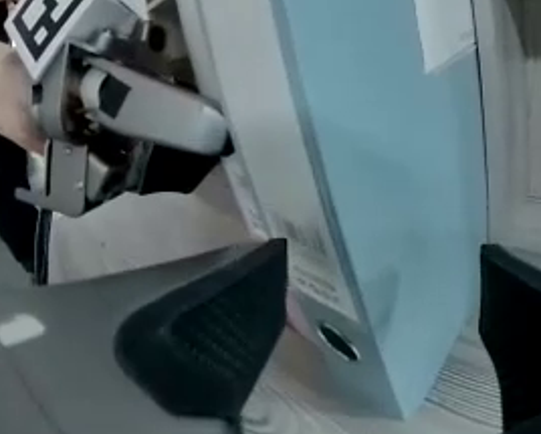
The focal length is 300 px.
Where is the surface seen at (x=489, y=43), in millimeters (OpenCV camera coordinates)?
(128, -98, 128)

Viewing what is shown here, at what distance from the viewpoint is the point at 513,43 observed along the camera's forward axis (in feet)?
0.517

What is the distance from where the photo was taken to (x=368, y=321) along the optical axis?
130mm

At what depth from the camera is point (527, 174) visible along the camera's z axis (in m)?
0.259

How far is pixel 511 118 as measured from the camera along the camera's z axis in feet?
0.605

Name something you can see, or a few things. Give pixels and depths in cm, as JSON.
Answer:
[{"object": "tall light-blue flat binder", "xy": [342, 19], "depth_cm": 7.9}]

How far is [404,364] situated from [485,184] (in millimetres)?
133

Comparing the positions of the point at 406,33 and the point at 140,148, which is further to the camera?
the point at 140,148

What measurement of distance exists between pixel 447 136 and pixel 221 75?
4.47 inches

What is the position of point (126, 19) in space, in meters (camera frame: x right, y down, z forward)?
(-0.112, -0.126, 0.190)

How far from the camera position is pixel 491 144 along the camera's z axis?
0.168 metres

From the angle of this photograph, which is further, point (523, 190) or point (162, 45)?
point (523, 190)

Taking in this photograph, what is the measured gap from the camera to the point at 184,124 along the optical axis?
0.479 feet

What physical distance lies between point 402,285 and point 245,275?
8.7cm

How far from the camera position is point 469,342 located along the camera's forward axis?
7.97 inches

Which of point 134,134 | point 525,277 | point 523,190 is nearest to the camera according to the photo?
point 525,277

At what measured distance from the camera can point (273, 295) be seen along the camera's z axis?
0.330 ft

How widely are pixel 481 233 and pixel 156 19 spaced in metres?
0.658
